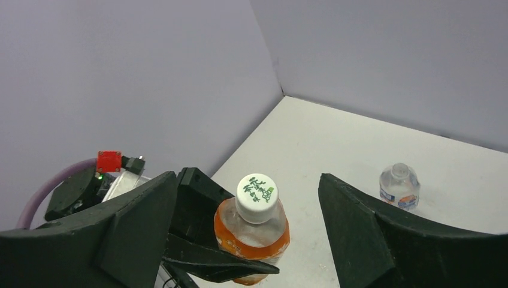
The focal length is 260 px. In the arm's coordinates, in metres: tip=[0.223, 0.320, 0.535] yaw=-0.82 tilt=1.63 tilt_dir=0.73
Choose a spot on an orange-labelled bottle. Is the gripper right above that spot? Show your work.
Orange-labelled bottle: pixel (251, 225)
Spot straight below the gripper: (266, 206)
Error right in the picture ≈ -0.019 m
Error up in the picture ≈ 0.000 m
Picture right, in the arm's axes = (cos(yaw), sin(yaw)) = (cos(-0.82), sin(-0.82)) = (0.682, -0.731)
Picture up, in the arm's axes = (-sin(yaw), cos(yaw)) = (0.731, 0.682)
Move = error right · picture right + error up · picture up = -0.019 · (0.682, -0.731) + 0.000 · (0.731, 0.682) = (-0.013, 0.014) m
Target = tip + move = (0.223, 0.320) + (-0.013, 0.014) = (0.210, 0.334) m
Distance to move = √((-0.013)² + 0.014²) = 0.019 m
Lined up (within 0.02 m)? 0.019 < 0.02, so yes
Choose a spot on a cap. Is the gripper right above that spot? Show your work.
Cap: pixel (256, 189)
Spot straight below the gripper: (266, 206)
Error right in the picture ≈ -0.005 m
Error up in the picture ≈ 0.012 m
Picture right, in the arm's axes = (cos(yaw), sin(yaw)) = (cos(-0.82), sin(-0.82)) = (0.682, -0.731)
Picture up, in the arm's axes = (-sin(yaw), cos(yaw)) = (0.731, 0.682)
Move = error right · picture right + error up · picture up = -0.005 · (0.682, -0.731) + 0.012 · (0.731, 0.682) = (0.005, 0.012) m
Target = tip + move = (0.223, 0.320) + (0.005, 0.012) = (0.228, 0.332) m
Distance to move = √(0.005² + 0.012²) = 0.013 m
Lined up (within 0.02 m)? 0.013 < 0.02, so yes
